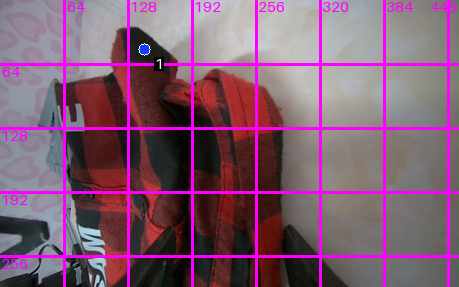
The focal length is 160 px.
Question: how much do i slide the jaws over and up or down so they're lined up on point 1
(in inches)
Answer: 1.9 to the left; 3.6 up

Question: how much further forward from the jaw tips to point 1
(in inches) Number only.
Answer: 1.9

